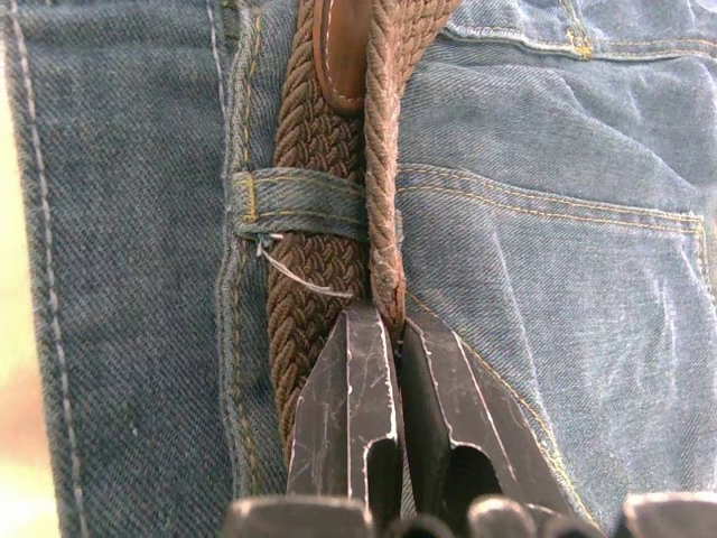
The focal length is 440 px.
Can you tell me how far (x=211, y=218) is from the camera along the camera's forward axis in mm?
97

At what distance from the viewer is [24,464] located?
0.074m

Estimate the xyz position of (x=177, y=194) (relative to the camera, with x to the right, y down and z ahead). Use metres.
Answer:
(-0.040, -0.016, 0.094)

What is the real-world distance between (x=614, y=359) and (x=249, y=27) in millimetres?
153

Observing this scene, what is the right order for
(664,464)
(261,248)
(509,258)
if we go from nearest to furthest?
(261,248) < (509,258) < (664,464)

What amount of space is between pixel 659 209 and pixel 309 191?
0.172 meters

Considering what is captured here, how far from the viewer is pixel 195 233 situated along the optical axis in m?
0.095

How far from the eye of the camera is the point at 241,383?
9.2 centimetres

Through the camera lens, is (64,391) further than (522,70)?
No

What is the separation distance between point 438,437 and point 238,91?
86 millimetres

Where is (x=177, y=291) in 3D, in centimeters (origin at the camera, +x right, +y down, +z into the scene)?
(-3.8, 0.5, 9.1)

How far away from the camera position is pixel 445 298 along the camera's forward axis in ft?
0.372

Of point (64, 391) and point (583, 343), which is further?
point (583, 343)

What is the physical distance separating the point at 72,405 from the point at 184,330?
0.076ft

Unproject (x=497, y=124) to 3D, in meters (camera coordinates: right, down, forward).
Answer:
(0.045, -0.046, 0.141)

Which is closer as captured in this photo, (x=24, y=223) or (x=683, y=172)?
(x=24, y=223)

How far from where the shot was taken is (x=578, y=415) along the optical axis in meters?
0.135

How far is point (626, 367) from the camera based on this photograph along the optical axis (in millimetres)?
154

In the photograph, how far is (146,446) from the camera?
8.3 centimetres

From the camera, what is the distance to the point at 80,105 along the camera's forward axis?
0.287 ft

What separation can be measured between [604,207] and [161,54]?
0.518 feet

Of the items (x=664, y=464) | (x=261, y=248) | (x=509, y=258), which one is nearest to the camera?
(x=261, y=248)

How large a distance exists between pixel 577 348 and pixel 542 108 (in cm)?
8.4
